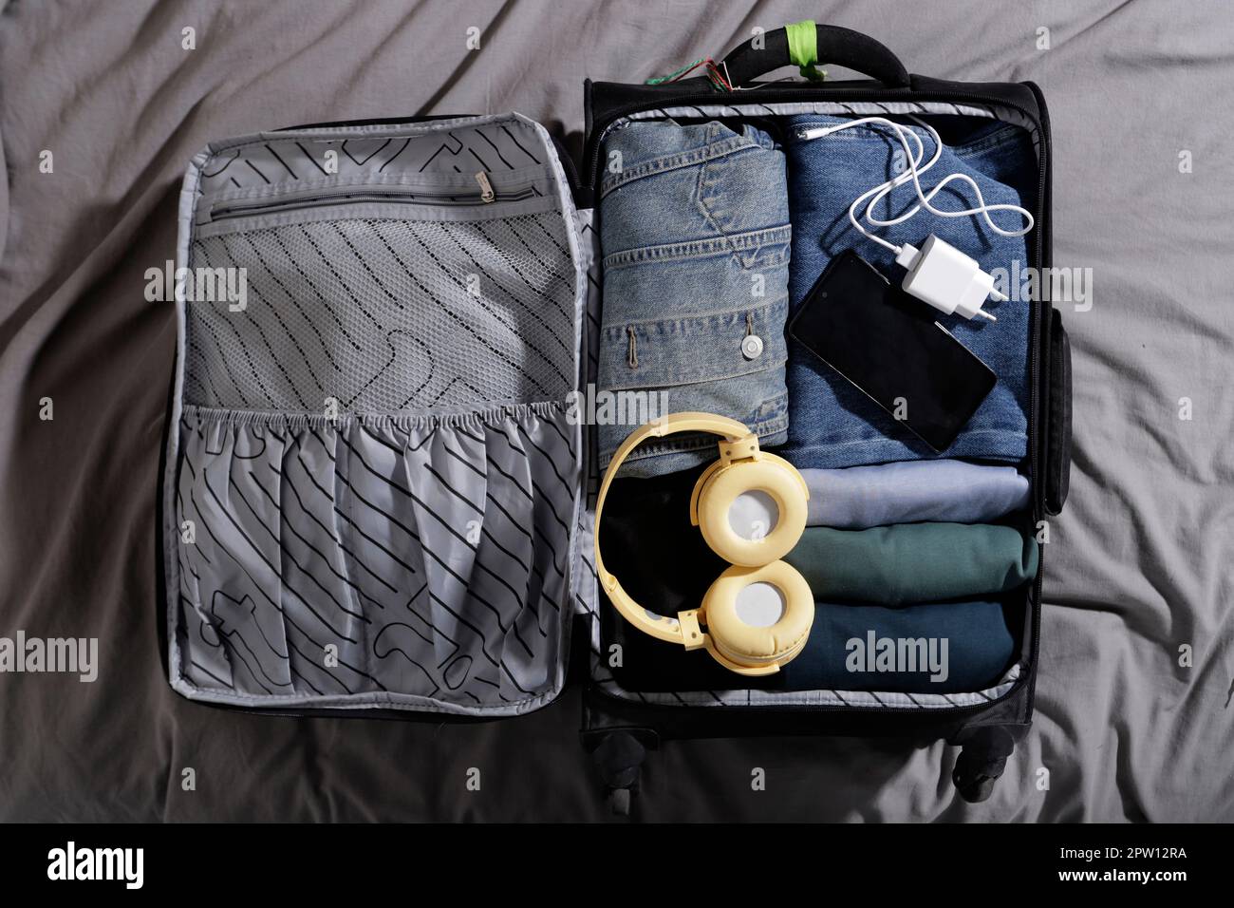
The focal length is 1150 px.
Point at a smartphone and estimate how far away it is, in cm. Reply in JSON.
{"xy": [892, 349], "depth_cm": 90.9}
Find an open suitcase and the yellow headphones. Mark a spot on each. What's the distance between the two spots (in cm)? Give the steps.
Open suitcase: pixel (470, 427), depth ≈ 90.4 cm
Yellow headphones: pixel (745, 554), depth ≈ 85.7 cm
Offset in the image plane ≈ 23.1 cm
Depth offset = 90.4 − 85.7 = 4.7 cm
Straight-line distance = √(offset in the image plane² + depth offset²) = √(23.1² + 4.7²) = 23.6 cm
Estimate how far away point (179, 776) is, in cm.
102.0
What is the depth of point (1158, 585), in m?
1.02
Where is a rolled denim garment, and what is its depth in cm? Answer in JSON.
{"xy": [691, 287], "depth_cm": 88.8}
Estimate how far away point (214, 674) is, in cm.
94.7
